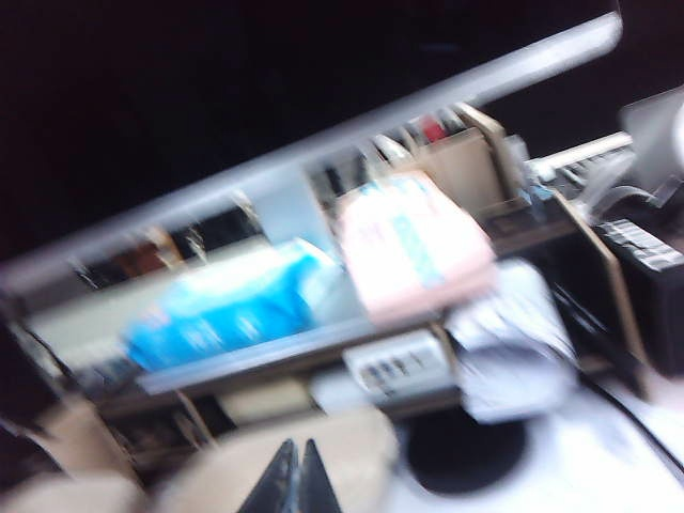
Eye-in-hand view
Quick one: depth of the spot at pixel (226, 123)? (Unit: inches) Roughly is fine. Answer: The depth is 17 inches.
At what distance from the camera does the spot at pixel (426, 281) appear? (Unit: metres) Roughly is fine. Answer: The depth is 0.35 metres.
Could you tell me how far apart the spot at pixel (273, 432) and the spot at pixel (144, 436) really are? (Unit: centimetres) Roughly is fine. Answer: The distance is about 13 centimetres.
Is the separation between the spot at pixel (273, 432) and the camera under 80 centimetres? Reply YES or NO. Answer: YES.
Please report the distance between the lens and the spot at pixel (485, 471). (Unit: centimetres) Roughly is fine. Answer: The depth is 34 centimetres.
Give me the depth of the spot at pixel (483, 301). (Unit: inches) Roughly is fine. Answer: Depth: 15 inches.
